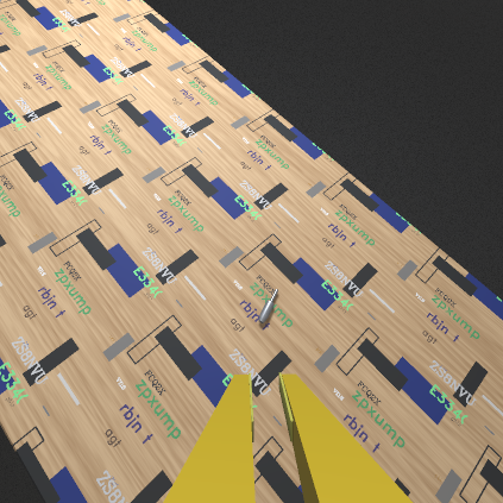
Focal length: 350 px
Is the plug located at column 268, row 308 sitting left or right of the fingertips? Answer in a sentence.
To bring the tool in line with the plug located at column 268, row 308, nudge it right.
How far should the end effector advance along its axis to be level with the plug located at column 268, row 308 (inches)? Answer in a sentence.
Depth-wise, along the approach, the plug located at column 268, row 308 lies in front of the fingers by 10.2 in.
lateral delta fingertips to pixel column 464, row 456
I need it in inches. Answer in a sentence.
To be in line with pixel column 464, row 456, the fingertips should slide 8.5 in right.
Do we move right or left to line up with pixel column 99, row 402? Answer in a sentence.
Relative to the end effector, pixel column 99, row 402 falls on the left.
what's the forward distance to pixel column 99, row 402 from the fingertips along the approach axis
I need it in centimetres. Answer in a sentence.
Moving straight along its axis, the tool tip reaches the level of pixel column 99, row 402 after 21.0 cm.
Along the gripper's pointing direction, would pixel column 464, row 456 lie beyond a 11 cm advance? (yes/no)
Yes.
